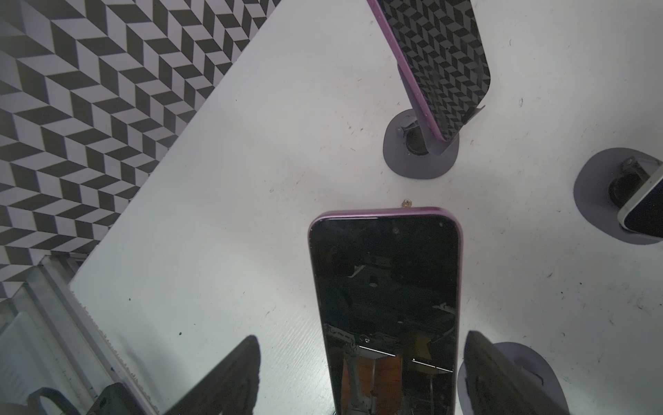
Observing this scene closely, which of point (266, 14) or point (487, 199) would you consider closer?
point (487, 199)

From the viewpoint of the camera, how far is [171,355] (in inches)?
10.28

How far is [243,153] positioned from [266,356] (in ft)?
0.770

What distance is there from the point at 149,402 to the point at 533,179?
1.520 feet

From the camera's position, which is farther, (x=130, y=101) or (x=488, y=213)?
(x=130, y=101)

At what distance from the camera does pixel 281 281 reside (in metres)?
0.258

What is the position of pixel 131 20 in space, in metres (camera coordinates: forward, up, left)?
(0.281, 0.221, 0.261)

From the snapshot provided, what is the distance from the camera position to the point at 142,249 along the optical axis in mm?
309

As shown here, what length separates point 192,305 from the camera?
272 mm

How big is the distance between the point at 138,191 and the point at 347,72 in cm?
36.5

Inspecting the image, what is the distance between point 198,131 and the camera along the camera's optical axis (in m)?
0.345

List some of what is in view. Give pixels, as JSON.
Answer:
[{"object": "phone", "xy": [385, 305]}]

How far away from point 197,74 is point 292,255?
1.047 ft

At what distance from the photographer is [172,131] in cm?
36.8

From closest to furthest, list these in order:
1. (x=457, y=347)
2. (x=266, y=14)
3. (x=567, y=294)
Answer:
(x=457, y=347) → (x=567, y=294) → (x=266, y=14)

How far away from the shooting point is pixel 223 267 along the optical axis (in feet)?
0.909

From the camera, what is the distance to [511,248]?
0.223 meters

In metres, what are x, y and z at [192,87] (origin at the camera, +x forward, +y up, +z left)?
(0.365, 0.189, 0.242)
